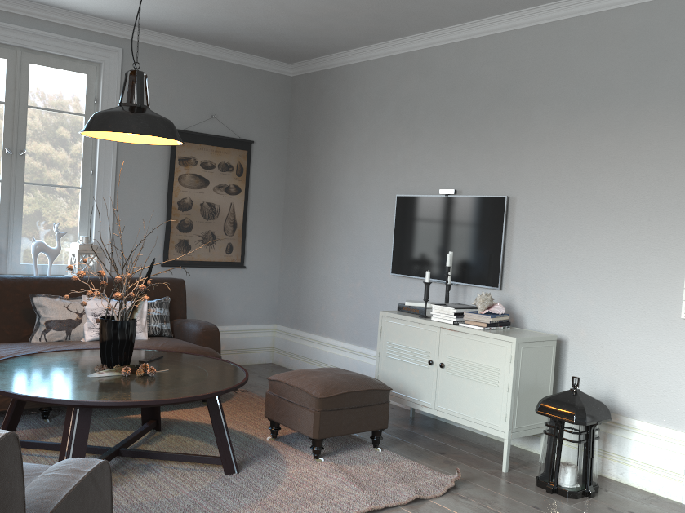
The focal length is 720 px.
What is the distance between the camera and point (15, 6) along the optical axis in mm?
5207

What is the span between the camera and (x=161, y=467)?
3.67 meters

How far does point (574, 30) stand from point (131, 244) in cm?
368

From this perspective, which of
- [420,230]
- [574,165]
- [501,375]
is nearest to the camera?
[501,375]

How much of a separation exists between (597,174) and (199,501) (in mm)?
2787

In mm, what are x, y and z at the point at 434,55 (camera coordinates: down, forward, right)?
(-1460, 5239, 669)

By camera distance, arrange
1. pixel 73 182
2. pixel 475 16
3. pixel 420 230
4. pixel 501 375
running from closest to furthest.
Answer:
1. pixel 501 375
2. pixel 475 16
3. pixel 420 230
4. pixel 73 182

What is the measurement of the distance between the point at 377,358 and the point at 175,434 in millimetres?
1390

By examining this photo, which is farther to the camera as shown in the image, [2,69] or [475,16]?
[2,69]

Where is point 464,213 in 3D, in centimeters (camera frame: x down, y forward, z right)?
(-29, 491, 83)

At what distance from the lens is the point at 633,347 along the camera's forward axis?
12.9ft

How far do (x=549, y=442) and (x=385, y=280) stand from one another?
213 centimetres

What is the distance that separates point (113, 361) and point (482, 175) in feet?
8.64

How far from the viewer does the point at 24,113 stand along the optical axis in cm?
536

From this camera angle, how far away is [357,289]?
586 cm

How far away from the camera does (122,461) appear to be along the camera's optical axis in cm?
376

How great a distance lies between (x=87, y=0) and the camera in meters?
5.08

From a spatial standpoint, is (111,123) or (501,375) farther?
(501,375)

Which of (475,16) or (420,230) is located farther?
(420,230)

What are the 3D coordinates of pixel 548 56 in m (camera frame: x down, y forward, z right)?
(-1.24, 4.46, 1.27)

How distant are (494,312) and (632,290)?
2.55 ft

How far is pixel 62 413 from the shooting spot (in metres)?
4.58

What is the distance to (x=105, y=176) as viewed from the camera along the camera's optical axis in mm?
5695
